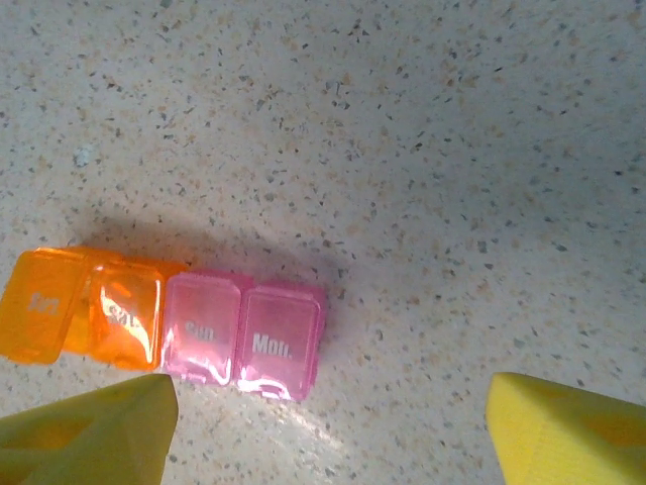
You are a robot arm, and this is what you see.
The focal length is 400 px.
The fingertips would come level with the containers at [167, 317] after a forward move of 48 mm.
